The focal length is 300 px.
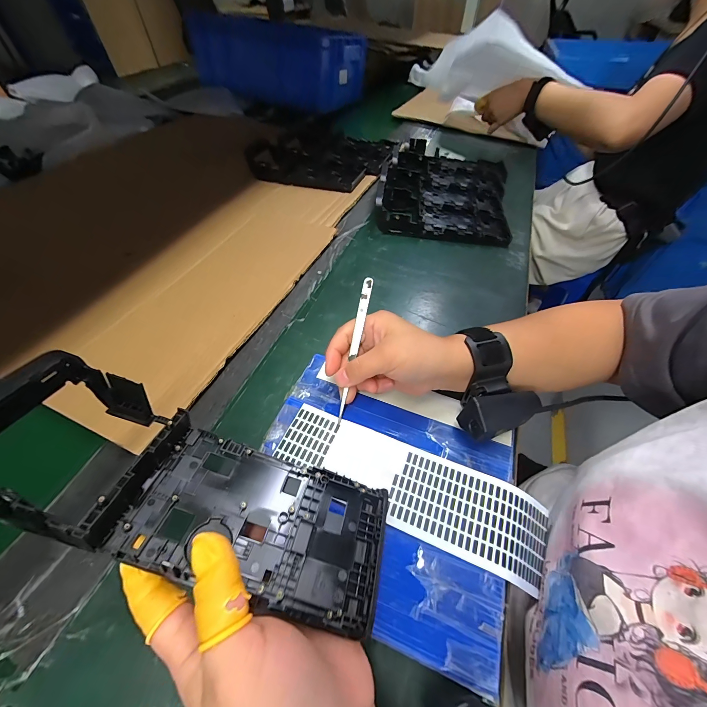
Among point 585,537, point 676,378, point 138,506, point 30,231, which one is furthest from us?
point 30,231

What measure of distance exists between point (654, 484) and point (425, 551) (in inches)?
5.80

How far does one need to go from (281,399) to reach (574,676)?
266 millimetres

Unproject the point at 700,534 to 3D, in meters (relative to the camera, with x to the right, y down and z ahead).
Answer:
(0.177, 0.092, 0.155)

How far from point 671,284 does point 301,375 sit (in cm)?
192.7

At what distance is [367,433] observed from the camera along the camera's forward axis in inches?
10.66

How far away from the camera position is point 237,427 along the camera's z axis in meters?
0.280

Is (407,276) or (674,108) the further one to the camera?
(674,108)

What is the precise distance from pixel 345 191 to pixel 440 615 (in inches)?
23.04

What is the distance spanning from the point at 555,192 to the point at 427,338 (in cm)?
99.3

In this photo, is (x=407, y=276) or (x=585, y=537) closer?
(x=585, y=537)

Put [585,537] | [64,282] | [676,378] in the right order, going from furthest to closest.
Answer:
[64,282]
[676,378]
[585,537]

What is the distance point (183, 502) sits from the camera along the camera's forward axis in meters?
0.172

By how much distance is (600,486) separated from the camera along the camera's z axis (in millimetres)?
207

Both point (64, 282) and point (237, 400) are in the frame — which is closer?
point (237, 400)

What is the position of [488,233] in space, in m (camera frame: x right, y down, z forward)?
(0.214, -0.190, 0.480)

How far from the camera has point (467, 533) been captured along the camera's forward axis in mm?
226

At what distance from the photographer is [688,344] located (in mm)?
231

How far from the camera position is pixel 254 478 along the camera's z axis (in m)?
0.192

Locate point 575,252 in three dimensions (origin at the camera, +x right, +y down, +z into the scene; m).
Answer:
(0.617, -0.282, 0.844)

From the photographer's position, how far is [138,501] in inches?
6.56

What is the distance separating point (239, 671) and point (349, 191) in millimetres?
594

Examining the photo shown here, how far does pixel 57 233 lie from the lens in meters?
0.464
